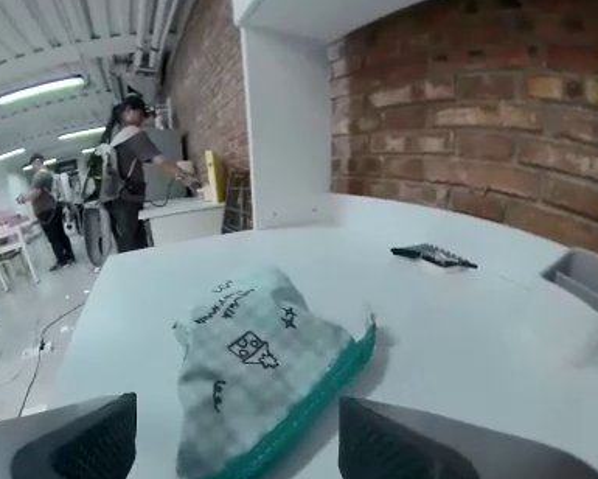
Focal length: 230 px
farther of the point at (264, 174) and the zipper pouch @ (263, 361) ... point at (264, 174)
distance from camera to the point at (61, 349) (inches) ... 36.3
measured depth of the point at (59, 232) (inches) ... 83.3
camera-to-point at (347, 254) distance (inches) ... 16.5
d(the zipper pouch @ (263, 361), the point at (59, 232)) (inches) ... 143.5
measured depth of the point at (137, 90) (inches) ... 109.5
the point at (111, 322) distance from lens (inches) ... 7.6
